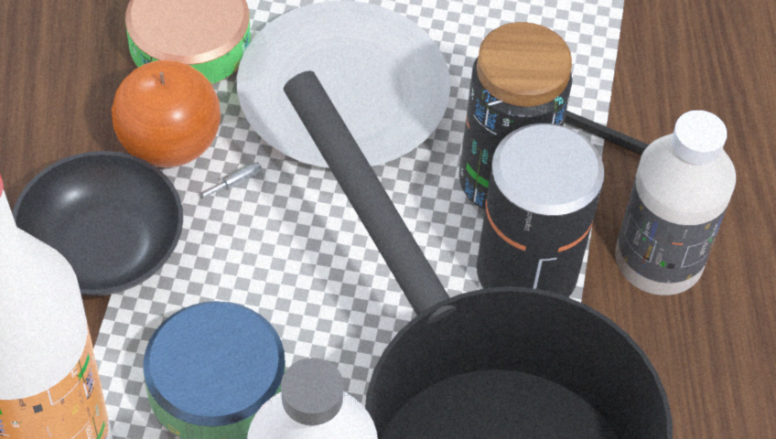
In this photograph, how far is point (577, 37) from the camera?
118.9 centimetres

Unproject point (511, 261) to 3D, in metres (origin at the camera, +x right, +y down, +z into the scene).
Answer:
(0.075, 0.025, 1.012)

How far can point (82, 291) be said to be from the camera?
1026 millimetres

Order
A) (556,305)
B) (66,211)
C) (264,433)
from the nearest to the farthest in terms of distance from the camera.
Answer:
(264,433), (556,305), (66,211)

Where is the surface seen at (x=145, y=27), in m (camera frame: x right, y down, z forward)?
(-0.165, -0.131, 1.133)

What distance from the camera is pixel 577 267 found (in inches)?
40.78

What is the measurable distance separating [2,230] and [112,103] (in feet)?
1.249

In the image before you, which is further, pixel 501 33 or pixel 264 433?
pixel 501 33

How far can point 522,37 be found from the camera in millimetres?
1014

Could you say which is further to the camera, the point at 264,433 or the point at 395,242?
the point at 395,242

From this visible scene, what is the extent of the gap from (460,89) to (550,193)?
0.698 feet

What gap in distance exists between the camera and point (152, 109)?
1.063 metres

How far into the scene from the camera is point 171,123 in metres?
1.064

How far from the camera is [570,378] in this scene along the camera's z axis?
1.017 m

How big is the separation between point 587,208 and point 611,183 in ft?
0.508

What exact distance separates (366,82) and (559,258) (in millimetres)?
224

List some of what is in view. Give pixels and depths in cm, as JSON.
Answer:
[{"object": "jar", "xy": [511, 95], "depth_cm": 99.5}, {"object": "bowl", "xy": [103, 218], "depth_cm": 108.4}]

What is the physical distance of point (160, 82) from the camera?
1.070m
